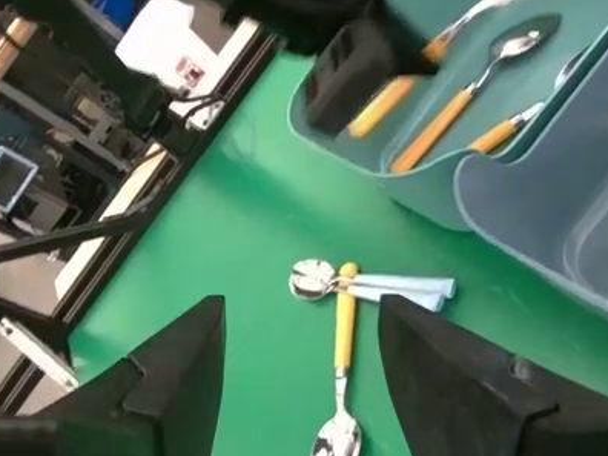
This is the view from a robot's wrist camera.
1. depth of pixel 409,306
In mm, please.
101 mm
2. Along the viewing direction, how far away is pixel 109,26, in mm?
2760 mm
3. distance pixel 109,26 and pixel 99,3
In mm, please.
617 mm
